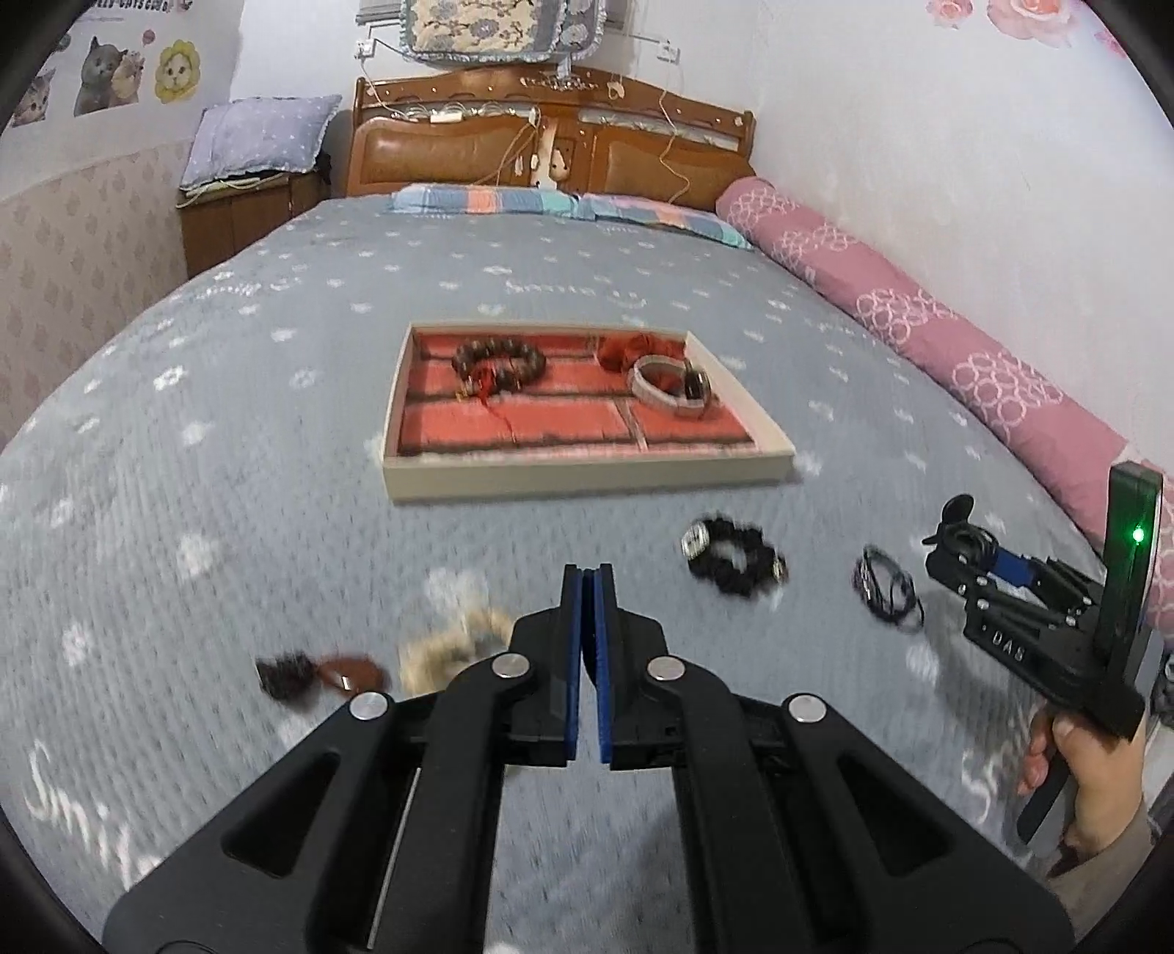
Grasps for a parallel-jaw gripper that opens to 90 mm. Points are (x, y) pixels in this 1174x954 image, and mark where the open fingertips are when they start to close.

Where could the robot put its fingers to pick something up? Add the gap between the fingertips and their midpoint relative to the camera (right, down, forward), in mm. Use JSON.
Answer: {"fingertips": [[693, 519], [765, 598]], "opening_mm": 79, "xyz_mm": [96, 61, 298]}

